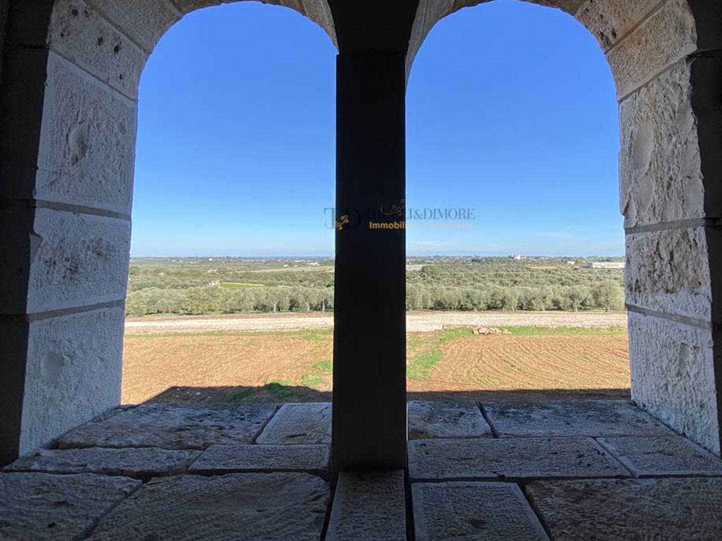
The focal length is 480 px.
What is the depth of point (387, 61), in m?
1.08
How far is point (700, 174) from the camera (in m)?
1.12
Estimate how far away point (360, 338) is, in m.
1.04
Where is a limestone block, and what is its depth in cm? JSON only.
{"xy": [511, 459], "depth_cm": 107.2}
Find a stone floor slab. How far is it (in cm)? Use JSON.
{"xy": [170, 426], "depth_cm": 121.2}
